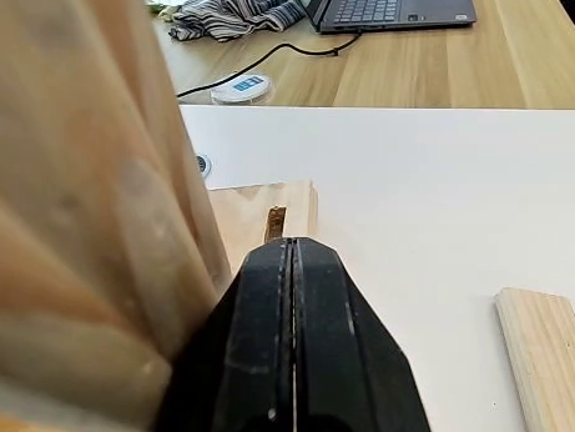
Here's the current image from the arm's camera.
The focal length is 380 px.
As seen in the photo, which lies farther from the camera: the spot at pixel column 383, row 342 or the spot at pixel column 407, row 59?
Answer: The spot at pixel column 407, row 59 is further.
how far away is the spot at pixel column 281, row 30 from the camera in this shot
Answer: About 26.9 in.
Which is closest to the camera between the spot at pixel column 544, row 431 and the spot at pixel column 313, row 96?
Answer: Should be the spot at pixel column 544, row 431.
